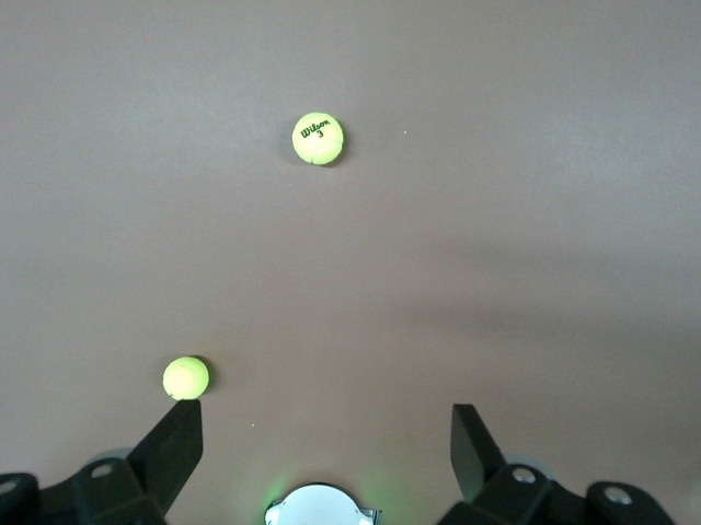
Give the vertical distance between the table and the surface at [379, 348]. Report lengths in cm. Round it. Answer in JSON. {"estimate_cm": 0}
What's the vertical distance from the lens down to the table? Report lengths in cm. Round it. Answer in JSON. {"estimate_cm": 64}
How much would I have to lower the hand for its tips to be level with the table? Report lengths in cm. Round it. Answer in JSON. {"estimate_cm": 49}
